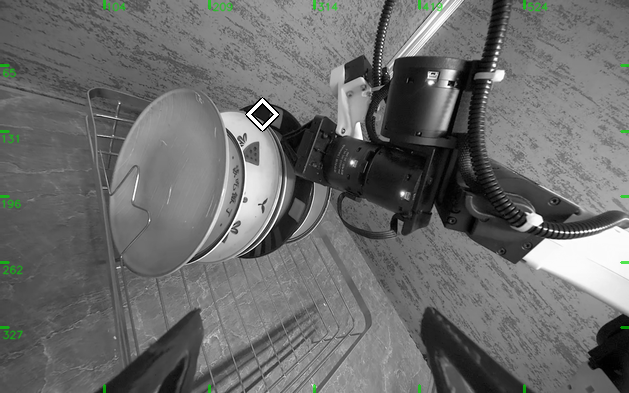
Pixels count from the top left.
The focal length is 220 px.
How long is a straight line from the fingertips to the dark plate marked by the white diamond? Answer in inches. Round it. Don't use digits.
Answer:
twelve inches
